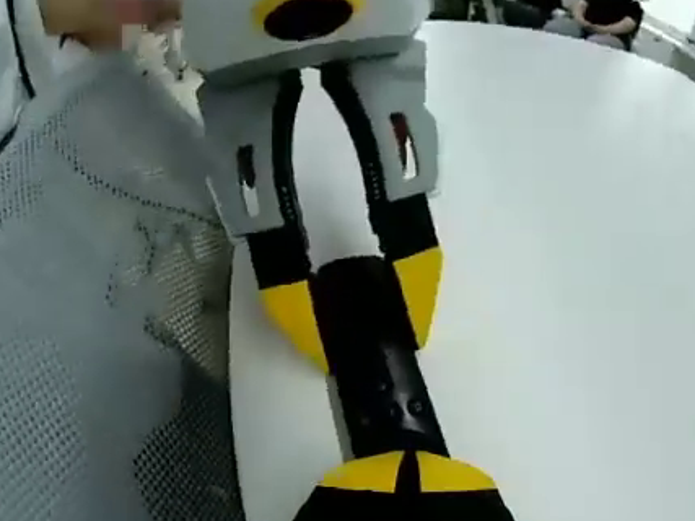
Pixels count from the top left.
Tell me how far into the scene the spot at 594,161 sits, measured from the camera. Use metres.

0.243 metres.

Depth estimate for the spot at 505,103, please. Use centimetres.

31.4 centimetres.

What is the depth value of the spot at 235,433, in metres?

0.146 metres.

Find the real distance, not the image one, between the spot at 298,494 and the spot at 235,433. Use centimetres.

4.3 centimetres.

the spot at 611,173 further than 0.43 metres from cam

No.

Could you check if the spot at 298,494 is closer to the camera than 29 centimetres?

Yes.

